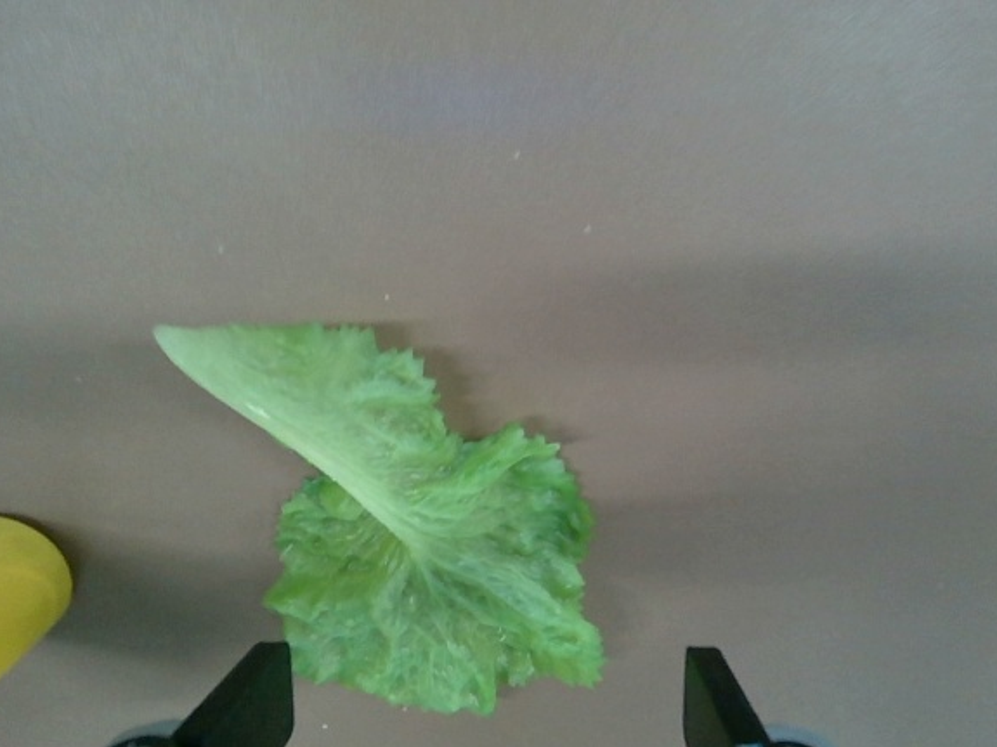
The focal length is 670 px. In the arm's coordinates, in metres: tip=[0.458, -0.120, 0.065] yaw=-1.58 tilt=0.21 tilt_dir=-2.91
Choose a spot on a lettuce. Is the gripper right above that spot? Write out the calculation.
Lettuce: pixel (427, 590)
Going straight down, the gripper lands at: (493, 544)
Error right in the picture ≈ -0.022 m
Error up in the picture ≈ -0.013 m
Picture right, in the arm's axes = (cos(yaw), sin(yaw)) = (cos(-1.58), sin(-1.58)) = (-0.009, -1.000)
Picture up, in the arm's axes = (-sin(yaw), cos(yaw)) = (1.000, -0.009)
Move = error right × picture right + error up × picture up = -0.022 × (-0.009, -1.000) + (-0.013) × (1.000, -0.009) = (-0.013, 0.022) m
Target = tip + move = (0.458, -0.120) + (-0.013, 0.022) = (0.445, -0.098) m
Length of the move = √((-0.013)² + 0.022²) = 0.026 m
Lined up (within 0.02 m)? 0.026 ≥ 0.02, so no
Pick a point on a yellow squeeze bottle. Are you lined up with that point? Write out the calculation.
Yellow squeeze bottle: pixel (23, 571)
Going straight down, the gripper lands at: (493, 544)
Error right in the picture ≈ -0.148 m
Error up in the picture ≈ -0.001 m
Picture right, in the arm's axes = (cos(yaw), sin(yaw)) = (cos(-1.58), sin(-1.58)) = (-0.009, -1.000)
Picture up, in the arm's axes = (-sin(yaw), cos(yaw)) = (1.000, -0.009)
Move = error right × picture right + error up × picture up = -0.148 × (-0.009, -1.000) + (-0.001) × (1.000, -0.009) = (0.000, 0.148) m
Target = tip + move = (0.458, -0.120) + (0.000, 0.148) = (0.458, 0.028) m
Length of the move = √(0.000² + 0.148²) = 0.148 m
Lined up (within 0.02 m)? 0.148 ≥ 0.02, so no
